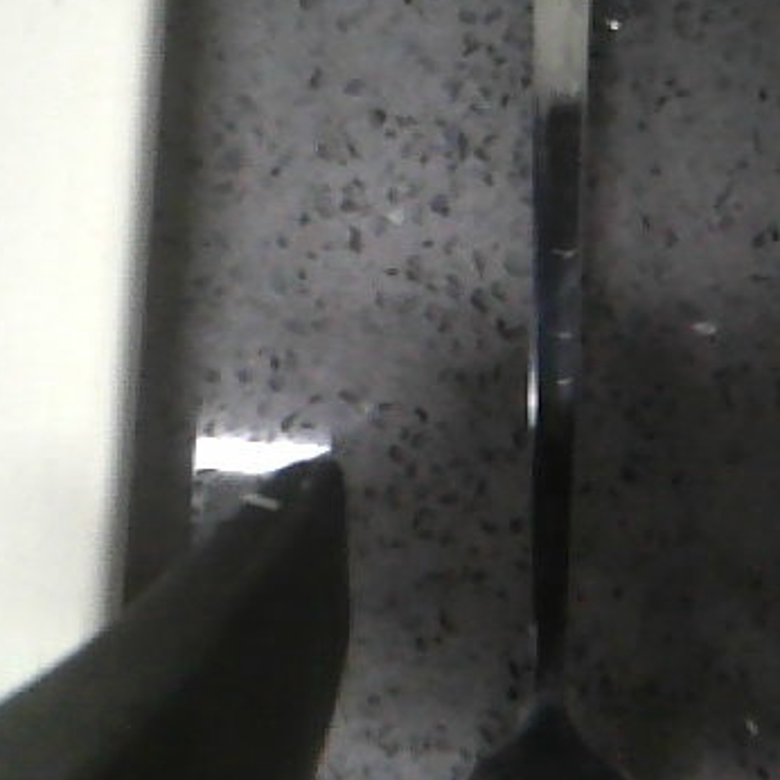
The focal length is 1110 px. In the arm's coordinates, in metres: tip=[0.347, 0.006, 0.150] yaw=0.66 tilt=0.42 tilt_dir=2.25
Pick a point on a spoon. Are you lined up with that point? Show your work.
Spoon: at (546, 765)
Spot straight below the gripper: (586, 485)
Offset right in the picture ≈ -0.005 m
Offset up in the picture ≈ -0.031 m
Picture right, in the arm's axes = (cos(yaw), sin(yaw)) = (cos(0.66), sin(0.66)) = (0.790, 0.613)
Picture up, in the arm's axes = (-sin(yaw), cos(yaw)) = (-0.613, 0.790)
Move = offset right × picture right + offset up × picture up = -0.005 × (0.790, 0.613) + (-0.031) × (-0.613, 0.790) = (0.015, -0.028) m
Goal = tip + move = (0.347, 0.006) + (0.015, -0.028) = (0.362, -0.022) m
Length of the move = √(0.015² + (-0.028)²) = 0.032 m
Lined up (within 0.02 m)? 0.032 ≥ 0.02, so no
